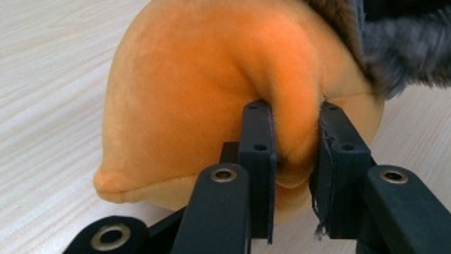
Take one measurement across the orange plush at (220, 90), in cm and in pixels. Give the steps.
True size ≈ 10.8 cm
Edge pixels: (109, 76), (381, 112)
Apparent size = √((381 - 109)² + (112 - 76)²) = 274 px
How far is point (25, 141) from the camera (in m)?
0.192
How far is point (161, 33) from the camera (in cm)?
11.2
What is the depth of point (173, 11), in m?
0.113
